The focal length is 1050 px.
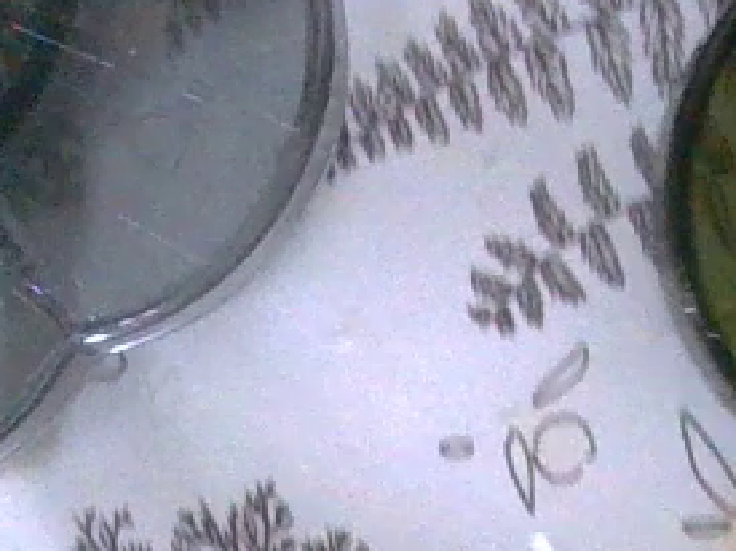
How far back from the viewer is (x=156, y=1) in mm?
104

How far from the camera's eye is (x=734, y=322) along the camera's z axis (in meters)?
0.094

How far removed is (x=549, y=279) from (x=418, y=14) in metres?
0.028

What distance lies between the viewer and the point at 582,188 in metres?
0.097

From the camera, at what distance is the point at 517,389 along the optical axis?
9.6cm

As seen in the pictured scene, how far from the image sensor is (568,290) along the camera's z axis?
0.096 meters

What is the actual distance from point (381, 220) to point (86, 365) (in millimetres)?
31

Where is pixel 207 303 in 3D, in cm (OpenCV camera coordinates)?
(-1.5, 0.3, 10.1)

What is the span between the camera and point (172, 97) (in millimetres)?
103

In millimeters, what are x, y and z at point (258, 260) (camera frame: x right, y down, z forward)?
(-10, -1, 101)

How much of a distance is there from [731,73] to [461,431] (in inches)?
1.62

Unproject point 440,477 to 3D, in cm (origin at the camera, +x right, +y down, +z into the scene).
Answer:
(0.7, 1.9, 9.6)

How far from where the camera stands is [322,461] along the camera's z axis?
0.098 metres

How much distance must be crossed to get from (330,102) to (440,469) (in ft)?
0.118

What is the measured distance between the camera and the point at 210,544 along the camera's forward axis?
9.9 cm

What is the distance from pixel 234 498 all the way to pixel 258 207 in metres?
0.028

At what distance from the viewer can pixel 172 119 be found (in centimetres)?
10.3
